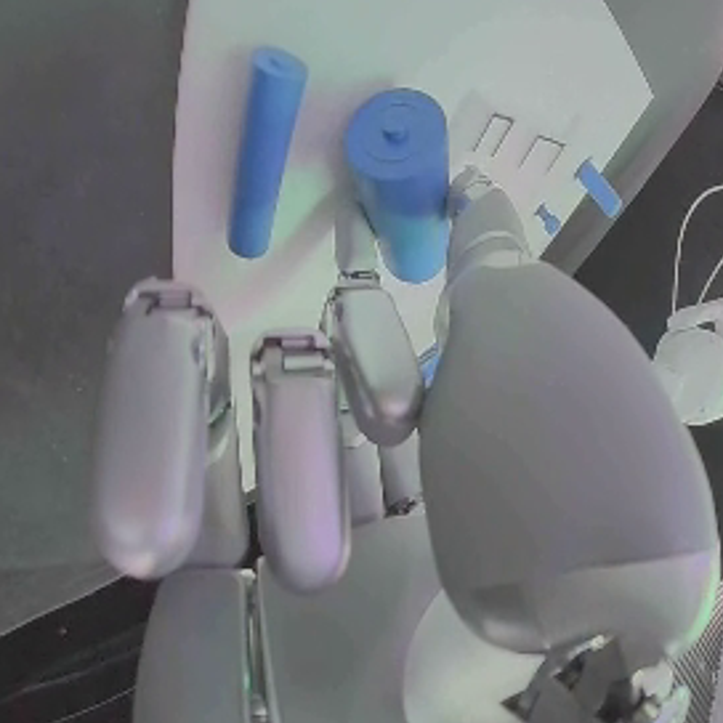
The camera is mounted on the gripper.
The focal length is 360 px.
### Looking from the camera, how much further away is the surface at (570, 54) than the surface at (285, 120)? Answer in meters.
0.054 metres

### Report the depth value at the surface at (455, 112). Answer in meters.
0.130 metres

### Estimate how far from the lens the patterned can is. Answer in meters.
I can't find the patterned can in this picture.

